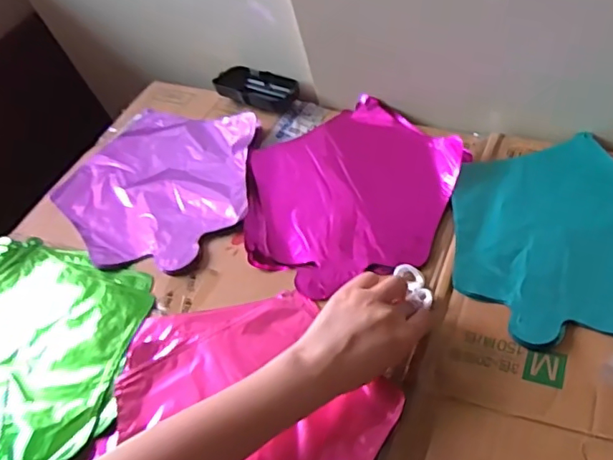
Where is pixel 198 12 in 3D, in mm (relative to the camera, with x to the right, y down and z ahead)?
(-180, -389, 1084)

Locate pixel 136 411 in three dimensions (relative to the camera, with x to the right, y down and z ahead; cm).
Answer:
(-14.1, 15.8, 47.4)

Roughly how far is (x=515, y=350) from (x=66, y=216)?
1.663 feet

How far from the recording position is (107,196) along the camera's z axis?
0.670 metres

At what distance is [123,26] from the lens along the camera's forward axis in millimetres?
1048

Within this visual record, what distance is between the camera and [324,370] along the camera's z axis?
0.386 m

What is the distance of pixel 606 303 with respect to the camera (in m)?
0.422

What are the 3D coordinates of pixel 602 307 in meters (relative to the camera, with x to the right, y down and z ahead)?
(0.262, 0.068, 0.420)

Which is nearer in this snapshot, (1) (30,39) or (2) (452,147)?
(2) (452,147)

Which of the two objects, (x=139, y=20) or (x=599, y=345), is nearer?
(x=599, y=345)

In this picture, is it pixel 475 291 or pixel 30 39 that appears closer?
pixel 475 291

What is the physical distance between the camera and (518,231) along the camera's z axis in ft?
1.630

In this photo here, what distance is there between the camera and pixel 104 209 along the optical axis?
65.2cm

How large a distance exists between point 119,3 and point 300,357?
0.845 m

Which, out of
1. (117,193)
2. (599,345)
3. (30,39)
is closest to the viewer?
(599,345)

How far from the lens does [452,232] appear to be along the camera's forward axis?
1.690ft

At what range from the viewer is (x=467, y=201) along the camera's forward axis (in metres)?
0.536

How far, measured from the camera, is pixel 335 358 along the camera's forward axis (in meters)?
0.388

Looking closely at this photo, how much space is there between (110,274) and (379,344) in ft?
1.060

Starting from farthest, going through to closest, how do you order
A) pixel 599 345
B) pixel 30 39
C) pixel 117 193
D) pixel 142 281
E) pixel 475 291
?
pixel 30 39, pixel 117 193, pixel 142 281, pixel 475 291, pixel 599 345

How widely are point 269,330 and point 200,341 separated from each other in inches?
2.57

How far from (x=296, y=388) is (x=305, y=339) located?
41mm

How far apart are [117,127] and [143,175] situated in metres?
0.112
